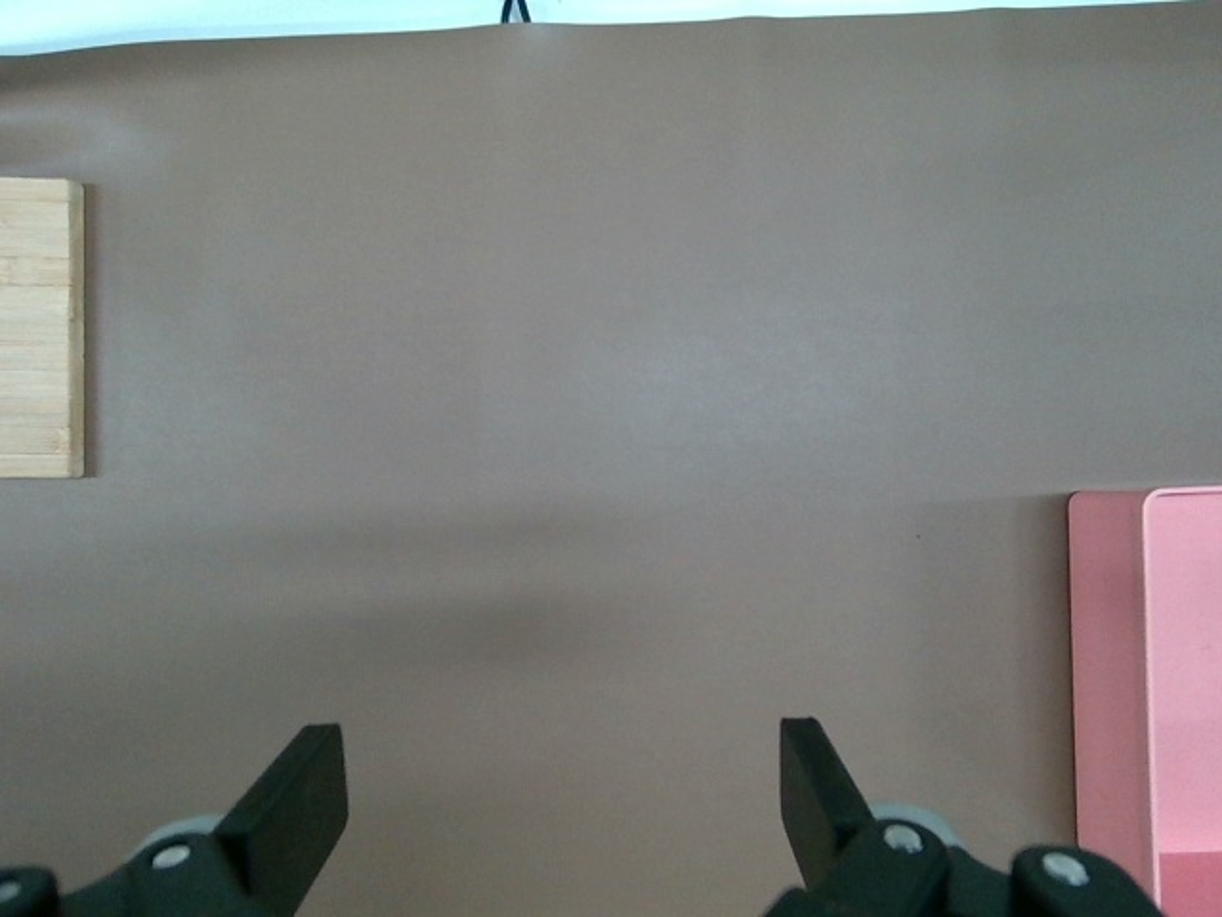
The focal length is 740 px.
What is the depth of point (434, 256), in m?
0.599
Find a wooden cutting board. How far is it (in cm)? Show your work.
Position in the image: (39, 325)
Endpoints: (42, 178), (42, 476)
Size in pixels = 476 - 178 = 298 px
Real size ≈ 23.8 cm
Depth = focal length * real size / size in pixels = 740 * 23.8 / 298 = 59.1 cm
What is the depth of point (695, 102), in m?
0.595
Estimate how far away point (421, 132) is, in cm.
59.7
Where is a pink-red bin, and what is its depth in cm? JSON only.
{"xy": [1146, 671], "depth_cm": 49.9}
